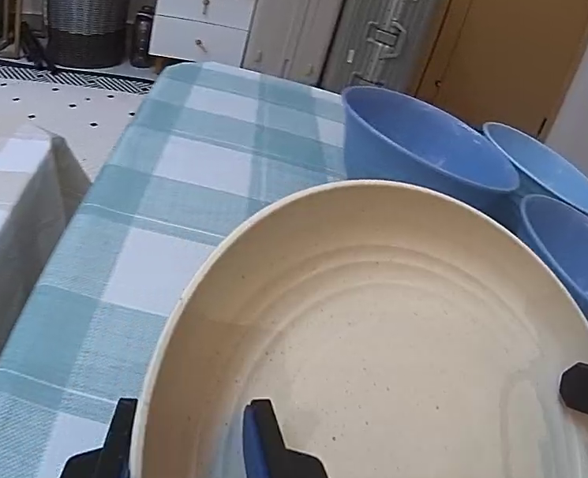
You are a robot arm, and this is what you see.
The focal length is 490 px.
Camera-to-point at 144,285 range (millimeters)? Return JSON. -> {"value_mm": 324}
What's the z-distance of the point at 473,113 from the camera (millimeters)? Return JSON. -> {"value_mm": 2895}
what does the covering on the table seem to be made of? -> woven fabric, maybe cotton
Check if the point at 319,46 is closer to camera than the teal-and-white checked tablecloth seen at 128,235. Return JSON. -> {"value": false}
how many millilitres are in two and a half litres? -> there are 2500 millilitres in two and a half litres.
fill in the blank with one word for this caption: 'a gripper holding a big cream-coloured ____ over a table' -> plate
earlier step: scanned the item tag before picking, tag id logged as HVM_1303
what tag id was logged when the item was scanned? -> the tag id logged was HVM_1303.
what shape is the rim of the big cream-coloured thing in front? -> it's round, with a smoothly curved rim.
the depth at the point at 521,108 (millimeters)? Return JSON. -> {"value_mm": 2891}
